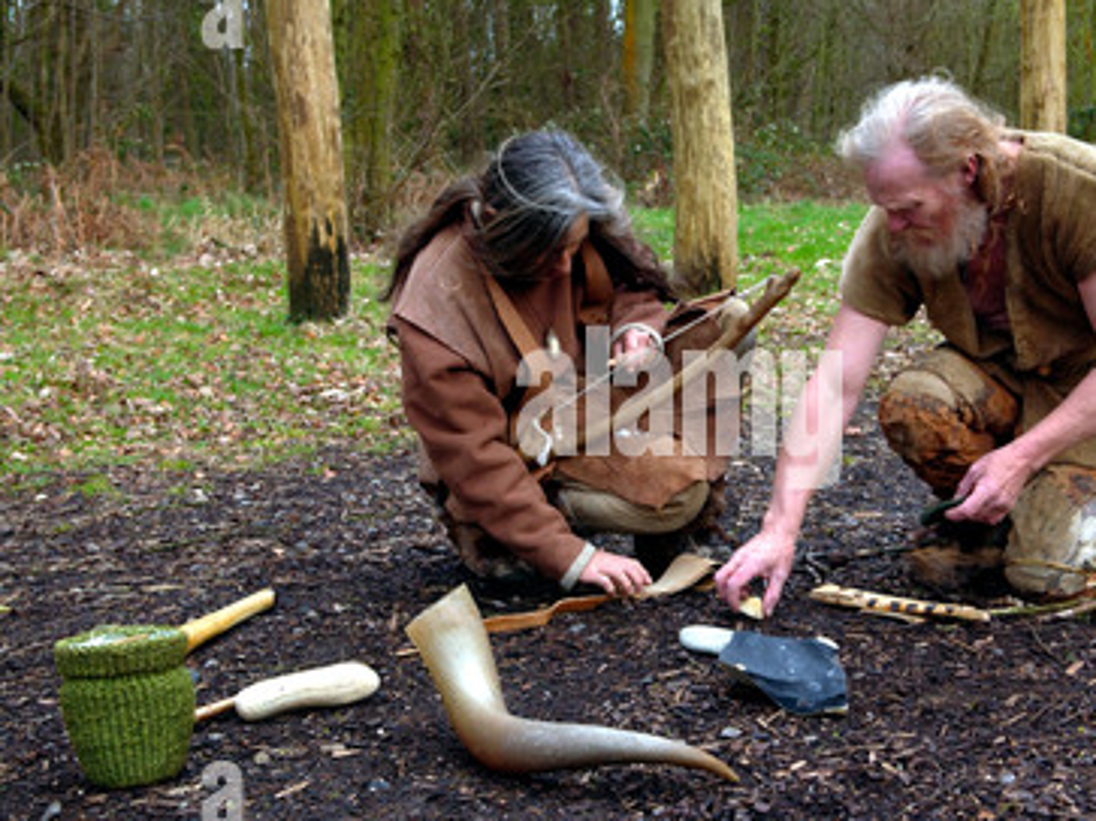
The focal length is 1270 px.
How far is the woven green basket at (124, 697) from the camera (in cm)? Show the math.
Endpoints: (124, 625), (124, 788)
True size ~ 29.8 cm
Apparent size = 788 - 625 = 163 px
Distance = focal length * true size / apparent size = 1270 * 29.8 / 163 = 232.2 cm
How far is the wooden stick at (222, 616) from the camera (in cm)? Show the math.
Endpoints: (186, 639), (274, 590)
True size ~ 25.7 cm
Apparent size = sqrt((274 - 186)**2 + (639 - 590)**2) = 101 px
Distance = focal length * true size / apparent size = 1270 * 25.7 / 101 = 323.2 cm
